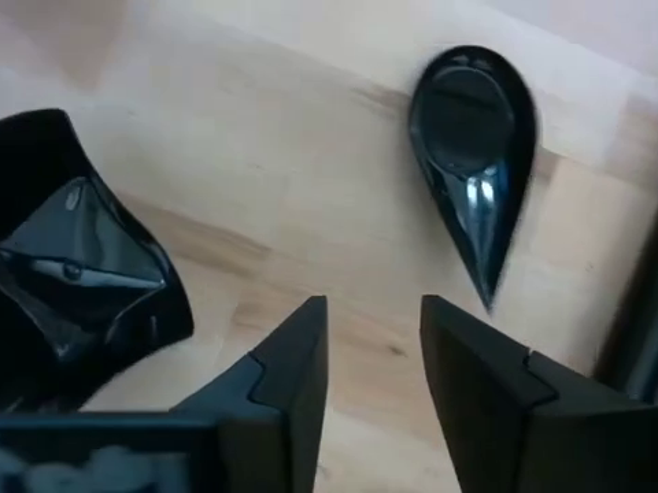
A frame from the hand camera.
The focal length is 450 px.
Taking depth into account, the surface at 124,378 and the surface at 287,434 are fifteen centimetres apart.
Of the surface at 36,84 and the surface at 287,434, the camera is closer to the surface at 287,434.
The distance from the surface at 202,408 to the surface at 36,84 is seventeen centimetres.
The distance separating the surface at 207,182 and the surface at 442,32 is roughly eleven centimetres.
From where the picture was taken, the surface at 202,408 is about six centimetres away.
